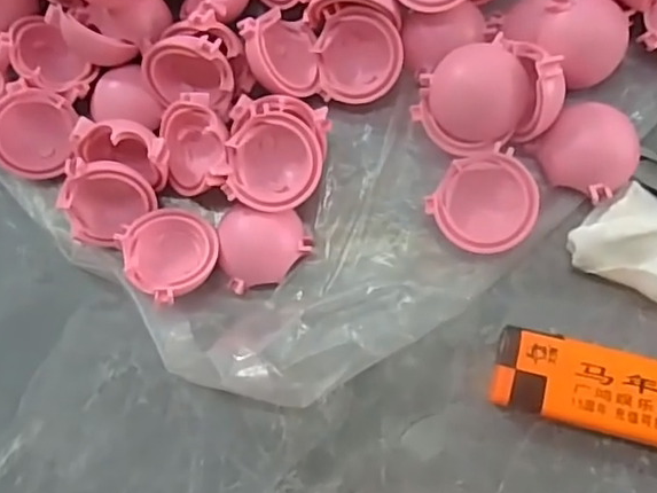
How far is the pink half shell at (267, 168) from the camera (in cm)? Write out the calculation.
Edge pixels: (227, 161), (323, 161)
Real size: about 3.0 cm
Size in pixels = 323 - 227 = 96 px
Focal length: about 650 px
Depth = focal length * real size / size in pixels = 650 * 3.0 / 96 = 20.3 cm
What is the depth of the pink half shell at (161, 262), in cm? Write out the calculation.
Edge pixels: (120, 249), (219, 249)
Real size: about 3.1 cm
Size in pixels = 219 - 120 = 99 px
Depth = focal length * real size / size in pixels = 650 * 3.1 / 99 = 20.4 cm
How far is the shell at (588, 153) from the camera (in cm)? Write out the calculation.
Edge pixels: (550, 184), (625, 114)
Real size: about 3.1 cm
Size in pixels = sqrt((625 - 550)^2 + (184 - 114)^2) = 103 px
Depth = focal length * real size / size in pixels = 650 * 3.1 / 103 = 19.6 cm
